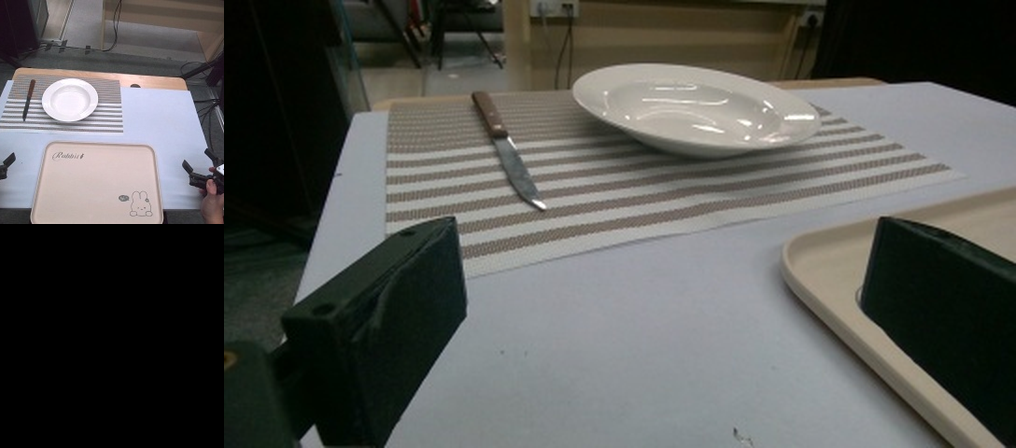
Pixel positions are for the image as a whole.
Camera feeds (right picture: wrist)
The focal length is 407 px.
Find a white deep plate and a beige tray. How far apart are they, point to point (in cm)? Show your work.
White deep plate: at (695, 105), depth: about 40.5 cm
Beige tray: at (830, 262), depth: about 22.7 cm
Difference in the image plane: about 14.7 cm
Depth difference = 40.5 - 22.7 = 17.8 cm
Distance = sqrt(difference in the image plane^2 + depth difference^2) = sqrt(14.7^2 + 17.8^2) = 23.1 cm
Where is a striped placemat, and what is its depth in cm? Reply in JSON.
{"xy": [626, 193], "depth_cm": 27.5}
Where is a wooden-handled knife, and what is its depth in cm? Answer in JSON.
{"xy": [509, 151], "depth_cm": 30.3}
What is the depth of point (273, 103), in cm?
97.8
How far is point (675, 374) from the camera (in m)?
0.164
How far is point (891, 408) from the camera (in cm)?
15.7
